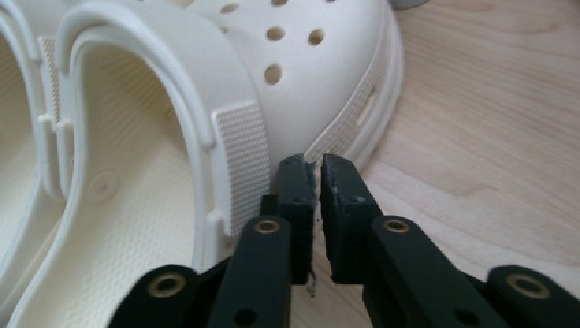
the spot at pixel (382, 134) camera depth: 15.9 cm
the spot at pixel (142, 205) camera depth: 16.2 cm
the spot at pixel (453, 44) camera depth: 16.8 cm
